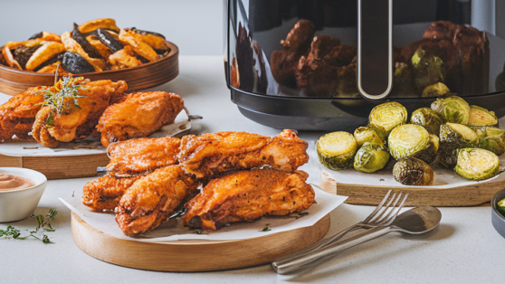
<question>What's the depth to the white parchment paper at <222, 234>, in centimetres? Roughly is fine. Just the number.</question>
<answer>108</answer>
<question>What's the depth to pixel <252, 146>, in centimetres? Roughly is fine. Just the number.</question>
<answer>112</answer>
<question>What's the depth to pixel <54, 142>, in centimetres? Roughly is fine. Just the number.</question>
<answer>124</answer>
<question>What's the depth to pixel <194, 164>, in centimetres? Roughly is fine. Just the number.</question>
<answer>111</answer>
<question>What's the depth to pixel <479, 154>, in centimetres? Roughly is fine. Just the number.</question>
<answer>120</answer>
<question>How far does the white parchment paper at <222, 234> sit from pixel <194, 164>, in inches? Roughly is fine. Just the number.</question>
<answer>3</answer>
